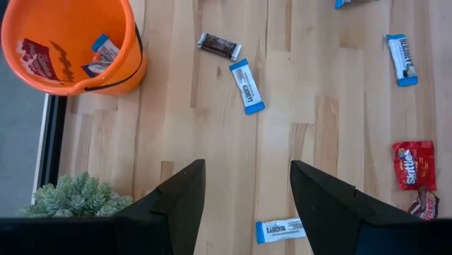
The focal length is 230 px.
<question>Reading the image from its right edge, does the plant come later than the red packet located at column 413, row 152?
Options: yes | no</question>
<answer>yes</answer>
<question>Would a left-to-right scan of this photo reach the red packet located at column 413, row 152 before the plant?
Options: no | yes</question>
<answer>no</answer>
<question>Suppose the wrist-camera picture is spun 180 degrees. Of the brown Payday bar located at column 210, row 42 or the plant, which ends up closer to the image's top?
Options: the plant | the brown Payday bar</question>
<answer>the plant</answer>
<question>Suppose a check flags an error unless the brown Payday bar sits right of the gripper from the camera's view. Would the check pass?
Options: no | yes</question>
<answer>no</answer>
<question>Laying a cloth over one half of the frame, left or right, which half leaves the part of the orange bucket located at column 52, row 28 covered?
Options: right | left</question>
<answer>left</answer>
<question>Does the orange bucket located at column 52, row 28 come after or before the image centre in a right-to-left scan?
Options: after | before</question>
<answer>after</answer>
